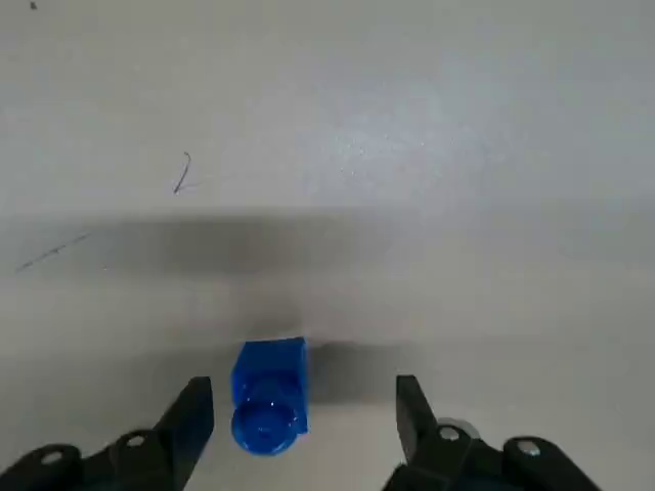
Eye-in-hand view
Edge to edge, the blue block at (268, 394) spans 1.2 in.
